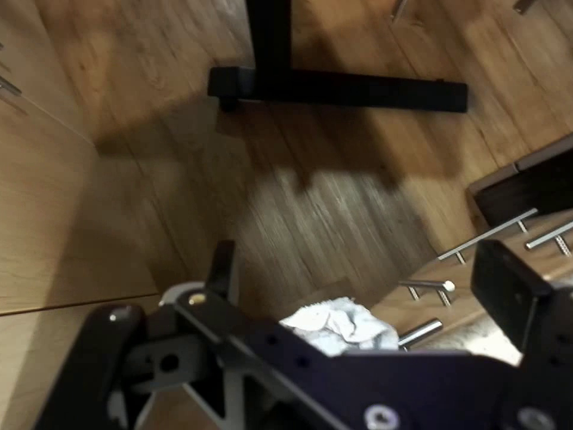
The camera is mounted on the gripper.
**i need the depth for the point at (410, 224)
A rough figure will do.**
46 inches

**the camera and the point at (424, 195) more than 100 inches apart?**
no

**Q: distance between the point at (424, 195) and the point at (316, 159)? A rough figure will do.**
12 inches

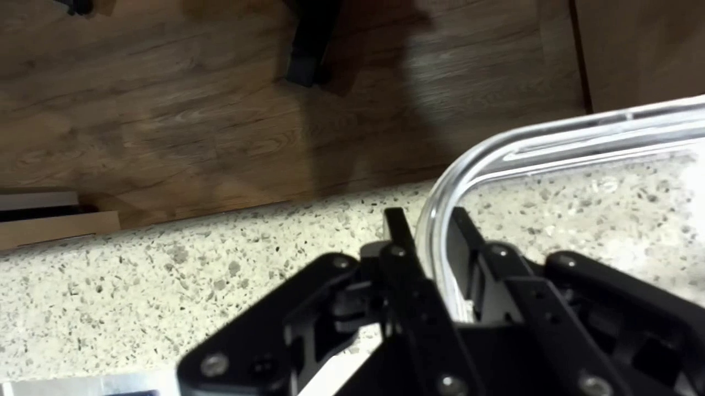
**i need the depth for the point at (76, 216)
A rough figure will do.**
47 inches

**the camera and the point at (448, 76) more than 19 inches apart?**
yes

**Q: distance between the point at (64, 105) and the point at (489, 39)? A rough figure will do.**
51 inches

